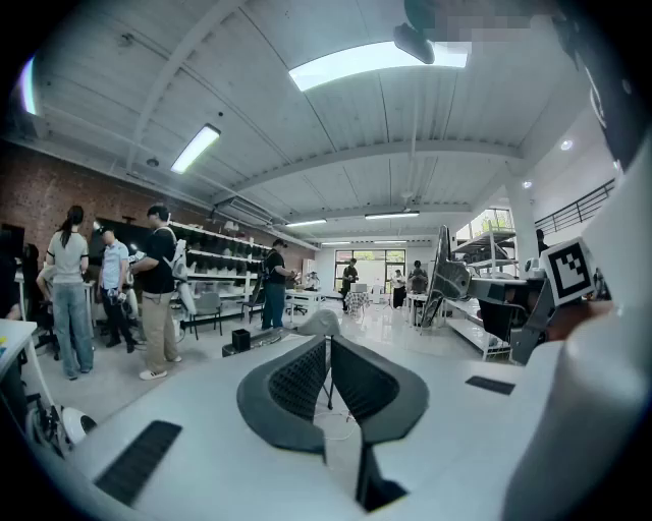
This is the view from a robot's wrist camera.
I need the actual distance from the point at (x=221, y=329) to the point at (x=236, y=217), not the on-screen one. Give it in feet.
roughly 9.2 ft
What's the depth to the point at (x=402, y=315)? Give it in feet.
Somewhere near 14.1 ft.
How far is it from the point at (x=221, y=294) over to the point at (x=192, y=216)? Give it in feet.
Roughly 6.1 ft.
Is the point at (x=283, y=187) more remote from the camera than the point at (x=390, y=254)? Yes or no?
No
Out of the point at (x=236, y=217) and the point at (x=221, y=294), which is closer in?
The point at (x=221, y=294), it seems.
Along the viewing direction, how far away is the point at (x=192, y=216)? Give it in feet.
Approximately 8.8 ft.
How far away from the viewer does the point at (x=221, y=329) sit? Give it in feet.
Looks like 7.9 ft.
